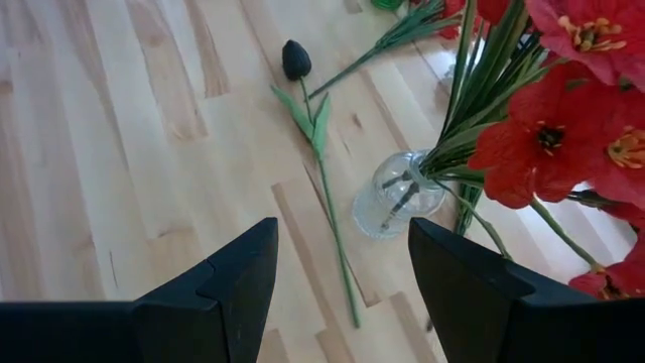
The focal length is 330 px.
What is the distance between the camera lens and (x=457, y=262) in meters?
0.078

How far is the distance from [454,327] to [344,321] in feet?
0.848

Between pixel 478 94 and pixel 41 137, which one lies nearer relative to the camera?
pixel 478 94

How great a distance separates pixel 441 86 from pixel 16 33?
20.67 inches

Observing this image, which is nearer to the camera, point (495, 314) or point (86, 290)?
point (495, 314)

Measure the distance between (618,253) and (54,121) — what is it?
2.180 feet

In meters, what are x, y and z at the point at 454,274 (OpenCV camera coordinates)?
(0.033, 0.023, 0.080)

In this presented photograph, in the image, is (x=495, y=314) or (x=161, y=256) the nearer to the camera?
(x=495, y=314)

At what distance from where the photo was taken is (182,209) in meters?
0.334

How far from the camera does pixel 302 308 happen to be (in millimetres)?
317

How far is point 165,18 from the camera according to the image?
1.374 ft

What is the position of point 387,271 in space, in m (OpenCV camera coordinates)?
(0.070, 0.097, 0.343)

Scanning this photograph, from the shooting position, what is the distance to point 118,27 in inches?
15.85

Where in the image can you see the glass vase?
(397, 192)

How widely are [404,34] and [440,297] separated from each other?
43.7 cm

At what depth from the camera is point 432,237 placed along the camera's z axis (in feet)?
0.296

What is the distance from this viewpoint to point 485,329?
69mm

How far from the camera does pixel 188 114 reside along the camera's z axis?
0.374 meters
